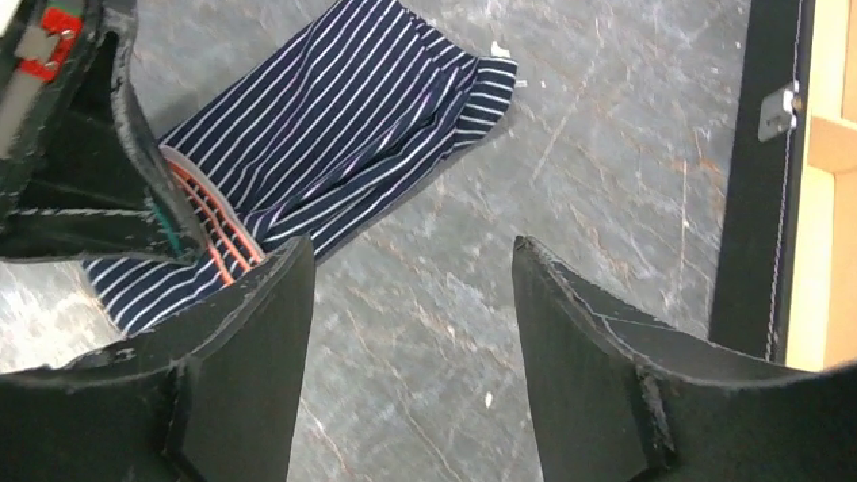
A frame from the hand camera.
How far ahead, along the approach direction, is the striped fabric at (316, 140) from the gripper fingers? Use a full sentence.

The gripper's remaining advance to be level with the striped fabric at (316, 140) is 11.1 centimeters.

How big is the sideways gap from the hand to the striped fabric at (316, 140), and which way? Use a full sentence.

The side offset from the fingertips to the striped fabric at (316, 140) works out to 4.8 centimeters to the left.

